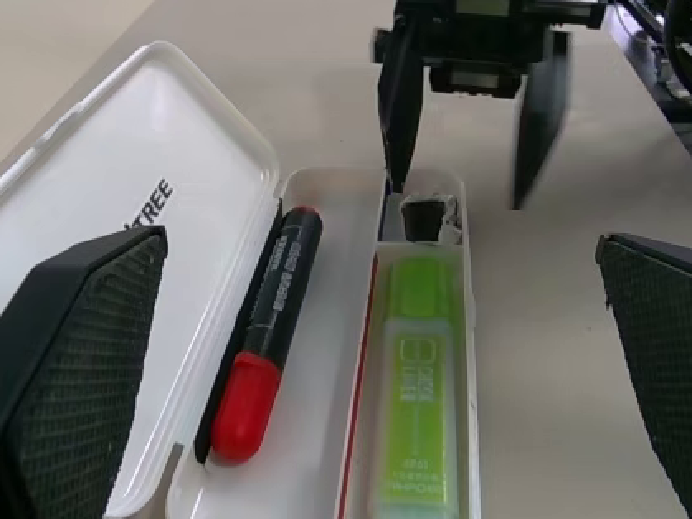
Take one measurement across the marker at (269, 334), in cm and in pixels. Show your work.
True size ≈ 1.6 cm
Edges: (248, 327), (291, 341)
Size in the image = √((291 - 248)² + (341 - 327)²) = 45 px
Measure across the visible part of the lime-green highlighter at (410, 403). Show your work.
True size ≈ 2.4 cm
Edges: (380, 403), (455, 403)
Size in the image = 455 - 380 = 75 px
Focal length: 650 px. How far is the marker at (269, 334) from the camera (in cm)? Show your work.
Depth = focal length · true size / size in the image = 650 · 1.6 / 45 = 23.1 cm
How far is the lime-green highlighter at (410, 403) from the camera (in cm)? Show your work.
Depth = focal length · true size / size in the image = 650 · 2.4 / 75 = 20.8 cm
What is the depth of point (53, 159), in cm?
20.8
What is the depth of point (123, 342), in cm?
8.3
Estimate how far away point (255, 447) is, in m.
0.202
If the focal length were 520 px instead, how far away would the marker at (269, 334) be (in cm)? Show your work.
Depth = focal length · true size / size in the image = 520 · 1.6 / 45 = 18.5 cm
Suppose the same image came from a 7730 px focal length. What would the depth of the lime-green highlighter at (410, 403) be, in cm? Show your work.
Depth = focal length · true size / size in the image = 7730 · 2.4 / 75 = 247.4 cm
